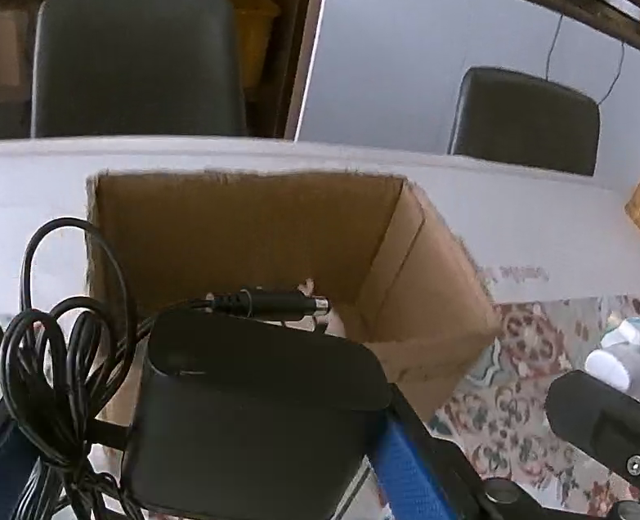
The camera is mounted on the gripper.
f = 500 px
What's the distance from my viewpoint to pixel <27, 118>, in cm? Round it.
110 centimetres
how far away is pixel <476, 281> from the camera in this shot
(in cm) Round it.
32 centimetres
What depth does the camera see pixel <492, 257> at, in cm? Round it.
61 centimetres
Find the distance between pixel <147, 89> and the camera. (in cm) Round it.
85 centimetres
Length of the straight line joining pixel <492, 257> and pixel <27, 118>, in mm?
1144 millimetres
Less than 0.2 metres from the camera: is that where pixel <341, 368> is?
yes
